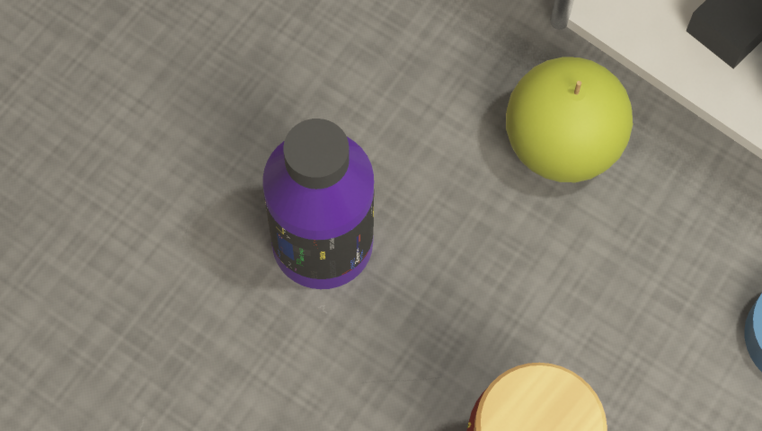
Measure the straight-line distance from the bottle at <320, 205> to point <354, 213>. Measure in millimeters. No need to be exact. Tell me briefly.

It's about 19mm.

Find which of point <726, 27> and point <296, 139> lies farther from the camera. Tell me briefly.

Point <726, 27> is the more distant one.

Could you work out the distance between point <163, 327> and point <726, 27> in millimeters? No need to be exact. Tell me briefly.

I'd say 341mm.

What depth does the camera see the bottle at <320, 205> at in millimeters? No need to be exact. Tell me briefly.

About 696mm.

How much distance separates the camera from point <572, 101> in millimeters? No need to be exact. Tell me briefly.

I'd say 754mm.

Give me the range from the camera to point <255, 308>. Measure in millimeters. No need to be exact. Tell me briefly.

772mm from the camera.

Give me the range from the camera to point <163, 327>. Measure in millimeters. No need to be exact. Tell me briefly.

768mm, roughly.

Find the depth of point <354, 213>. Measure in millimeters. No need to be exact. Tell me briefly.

Its depth is about 706mm.

